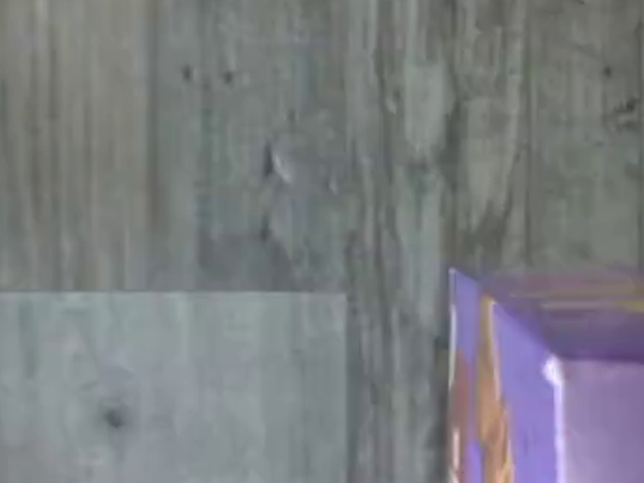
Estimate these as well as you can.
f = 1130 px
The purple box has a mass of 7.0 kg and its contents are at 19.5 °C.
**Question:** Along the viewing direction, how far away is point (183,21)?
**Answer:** The depth is 47.0 centimetres.

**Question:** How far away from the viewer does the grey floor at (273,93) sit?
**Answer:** About 46.9 centimetres.

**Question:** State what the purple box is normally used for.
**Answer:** A box like this is normally used to hold and protect a product.

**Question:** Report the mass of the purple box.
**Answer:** 7.0 kg

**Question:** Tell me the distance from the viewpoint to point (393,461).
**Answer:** The camera is 47.3 centimetres from point (393,461).

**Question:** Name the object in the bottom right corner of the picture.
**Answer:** A purple box

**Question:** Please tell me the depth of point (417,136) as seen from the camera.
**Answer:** Depth: 46.6 centimetres.

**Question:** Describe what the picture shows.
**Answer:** A slightly blurry view of a grey wood-look surface with part of a purple box with orange markings at the lower right.

